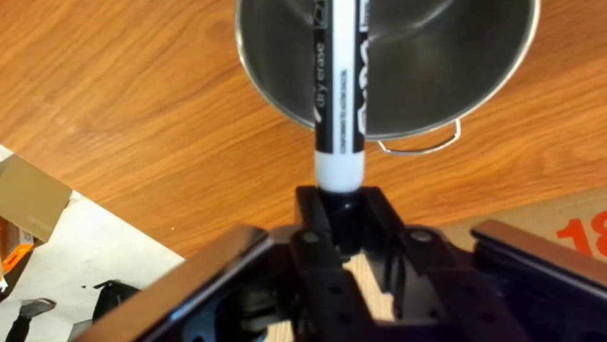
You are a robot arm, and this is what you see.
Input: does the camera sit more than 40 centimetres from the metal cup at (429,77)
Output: No.
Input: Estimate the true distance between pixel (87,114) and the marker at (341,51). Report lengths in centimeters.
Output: 22.3 centimetres.
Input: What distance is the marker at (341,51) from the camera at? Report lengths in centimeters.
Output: 14.3 centimetres.
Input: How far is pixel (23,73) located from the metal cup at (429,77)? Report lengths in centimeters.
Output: 24.3 centimetres.
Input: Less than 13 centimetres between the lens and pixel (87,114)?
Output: No.
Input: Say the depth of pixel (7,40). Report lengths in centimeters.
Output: 25.7 centimetres.
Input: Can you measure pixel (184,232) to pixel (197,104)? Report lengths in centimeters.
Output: 16.4 centimetres.
